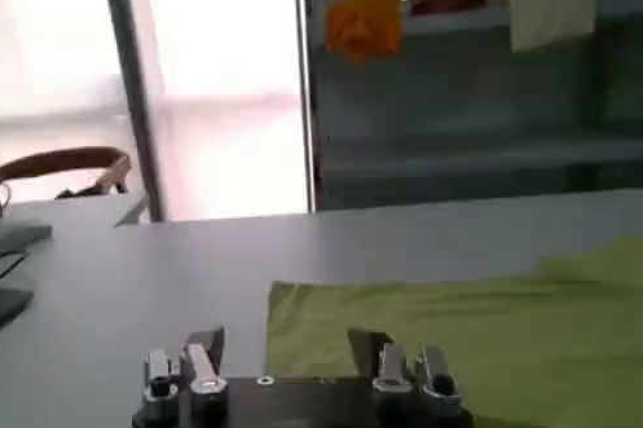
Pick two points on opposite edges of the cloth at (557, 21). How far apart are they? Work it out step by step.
Actual span: about 19.6 cm
Endpoints: (511, 21), (594, 21)
Span in the image = 594 - 511 = 83 px
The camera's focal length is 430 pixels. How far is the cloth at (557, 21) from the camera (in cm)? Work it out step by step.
Depth = focal length * actual span / span in the image = 430 * 19.6 / 83 = 101.5 cm
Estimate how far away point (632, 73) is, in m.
1.328
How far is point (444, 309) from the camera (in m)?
0.394
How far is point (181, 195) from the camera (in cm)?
191.6
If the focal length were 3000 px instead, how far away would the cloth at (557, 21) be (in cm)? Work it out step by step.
Depth = focal length * actual span / span in the image = 3000 * 19.6 / 83 = 708.4 cm
